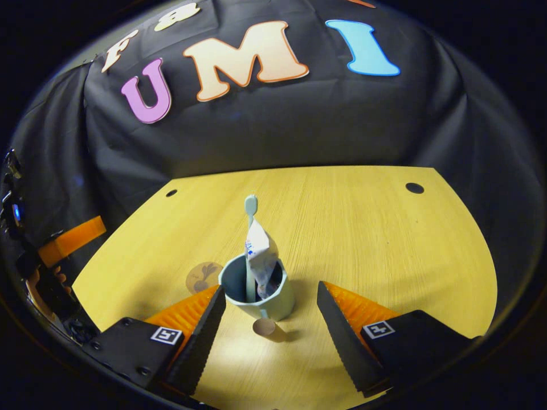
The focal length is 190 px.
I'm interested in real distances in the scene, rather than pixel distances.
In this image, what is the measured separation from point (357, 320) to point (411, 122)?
0.67m

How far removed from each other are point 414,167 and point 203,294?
747mm

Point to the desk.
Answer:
[362, 228]

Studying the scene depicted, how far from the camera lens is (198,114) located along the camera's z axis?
1.881 ft

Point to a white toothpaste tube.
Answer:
(260, 253)

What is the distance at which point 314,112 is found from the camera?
1.655 feet

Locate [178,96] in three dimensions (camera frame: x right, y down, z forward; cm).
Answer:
(-37.0, -48.8, 52.3)

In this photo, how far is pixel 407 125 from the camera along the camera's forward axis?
43.3 centimetres

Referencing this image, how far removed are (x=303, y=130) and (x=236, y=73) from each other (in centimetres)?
33.2

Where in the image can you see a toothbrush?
[250,208]

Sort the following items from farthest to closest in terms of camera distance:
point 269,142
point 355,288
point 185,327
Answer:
point 269,142 → point 355,288 → point 185,327

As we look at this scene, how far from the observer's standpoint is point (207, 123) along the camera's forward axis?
594 millimetres

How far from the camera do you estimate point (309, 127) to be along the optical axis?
54.5 centimetres

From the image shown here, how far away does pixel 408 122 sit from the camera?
16.65 inches

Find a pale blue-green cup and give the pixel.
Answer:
[271,304]

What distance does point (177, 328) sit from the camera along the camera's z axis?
7.1 centimetres

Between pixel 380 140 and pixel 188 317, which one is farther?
pixel 380 140

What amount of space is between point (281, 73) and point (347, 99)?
0.749 feet

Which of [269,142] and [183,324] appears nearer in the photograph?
[183,324]

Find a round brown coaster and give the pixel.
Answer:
(204, 277)

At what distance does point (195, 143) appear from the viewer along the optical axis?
2.164ft

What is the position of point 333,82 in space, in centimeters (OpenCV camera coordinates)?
(18.6, -43.1, 42.1)
